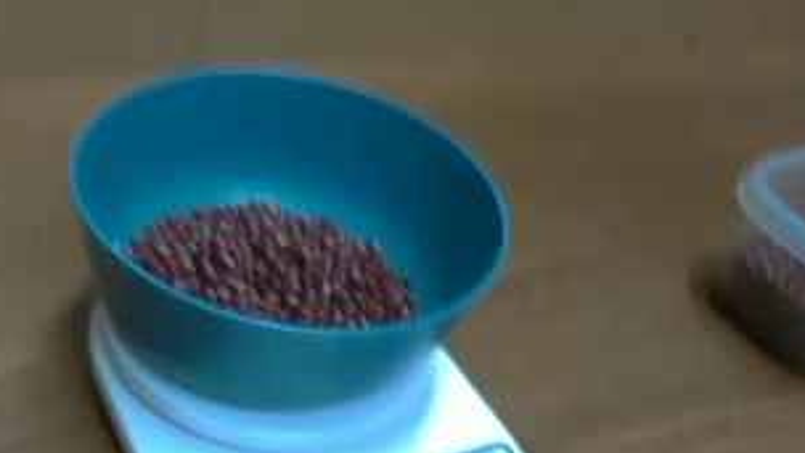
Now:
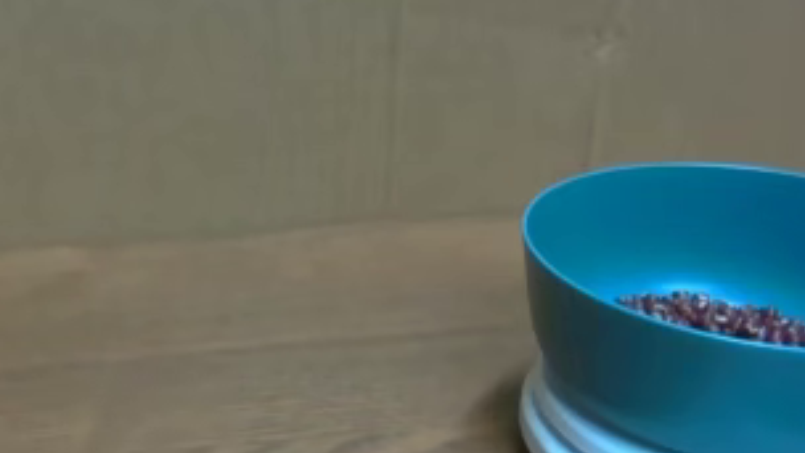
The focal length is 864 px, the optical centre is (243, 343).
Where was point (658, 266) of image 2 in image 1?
[221, 176]
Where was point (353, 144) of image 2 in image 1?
out of view
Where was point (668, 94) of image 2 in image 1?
out of view
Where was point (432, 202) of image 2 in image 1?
[38, 53]
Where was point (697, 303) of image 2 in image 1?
[266, 216]
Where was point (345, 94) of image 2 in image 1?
out of view
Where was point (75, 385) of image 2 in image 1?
out of view
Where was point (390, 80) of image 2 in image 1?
out of view
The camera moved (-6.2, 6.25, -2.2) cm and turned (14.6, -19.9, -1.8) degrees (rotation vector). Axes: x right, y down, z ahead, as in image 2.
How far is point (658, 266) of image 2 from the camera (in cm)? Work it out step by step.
In image 1: (221, 176)
Lens distortion: small
Corrected for the turn = (221, 176) rotated by (-14.6, 19.9, 1.8) degrees = (533, 402)
Disparity in y = 402 − 266 = 136 px
Pixels from centre = 402 − 343 = 59 px
Depth = (focal length × move down − pixels from centre × move ahead) ÷ disparity = (864 × 6.25 − 59 × (-2.2)) ÷ 136 = (5400 − (-129.8)) ÷ 136 = 5529.8 ÷ 136 = 40.7 cm
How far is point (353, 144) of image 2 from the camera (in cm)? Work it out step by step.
In image 1: out of view, so can't triangulate
Estimated depth ≈ 60.0 cm
